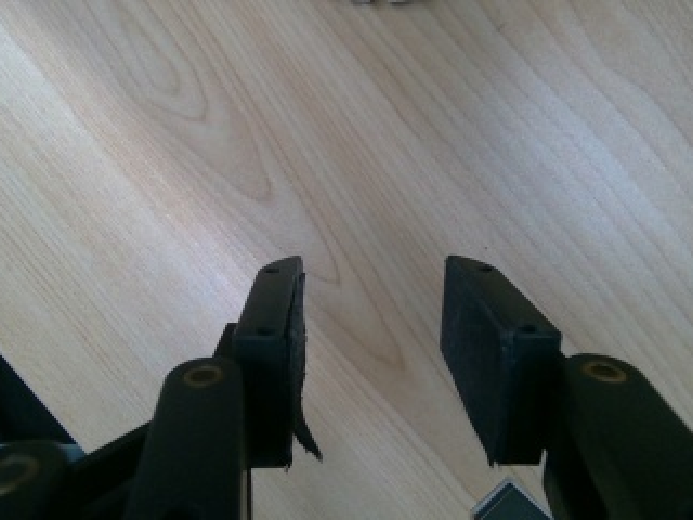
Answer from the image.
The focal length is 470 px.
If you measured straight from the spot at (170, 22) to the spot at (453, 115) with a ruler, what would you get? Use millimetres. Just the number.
106
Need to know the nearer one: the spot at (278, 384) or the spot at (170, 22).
spot at (278, 384)
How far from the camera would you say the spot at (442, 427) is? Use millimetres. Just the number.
179
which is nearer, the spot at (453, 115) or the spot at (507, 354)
spot at (507, 354)
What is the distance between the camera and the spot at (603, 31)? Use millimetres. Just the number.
165
